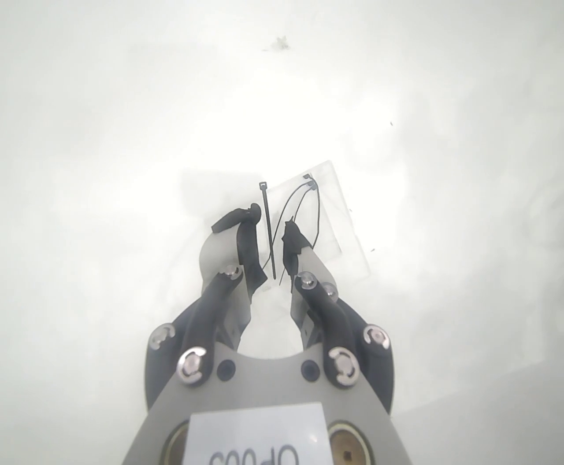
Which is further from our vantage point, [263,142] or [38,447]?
[38,447]

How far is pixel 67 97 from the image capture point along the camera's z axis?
141 millimetres

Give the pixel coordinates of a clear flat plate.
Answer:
[341,229]

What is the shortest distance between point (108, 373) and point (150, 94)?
0.841ft

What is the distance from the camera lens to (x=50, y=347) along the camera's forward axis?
0.182m

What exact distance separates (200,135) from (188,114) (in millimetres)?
16

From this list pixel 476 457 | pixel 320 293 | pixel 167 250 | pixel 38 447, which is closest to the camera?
pixel 320 293

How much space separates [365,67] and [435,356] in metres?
0.309

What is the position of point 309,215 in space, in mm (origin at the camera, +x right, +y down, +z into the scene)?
(34, -14, 177)

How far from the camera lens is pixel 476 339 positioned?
0.753 ft

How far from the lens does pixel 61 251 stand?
164 millimetres

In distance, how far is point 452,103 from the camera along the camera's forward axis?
0.545 feet

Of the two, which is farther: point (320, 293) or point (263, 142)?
point (263, 142)

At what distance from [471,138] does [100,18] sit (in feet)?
0.992

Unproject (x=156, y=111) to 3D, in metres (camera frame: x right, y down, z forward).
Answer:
(-0.086, -0.090, 0.148)

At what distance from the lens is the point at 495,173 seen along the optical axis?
18.4cm

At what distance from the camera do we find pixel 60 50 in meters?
0.134

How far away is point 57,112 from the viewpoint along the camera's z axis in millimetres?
142

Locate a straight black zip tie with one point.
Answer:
(268, 217)
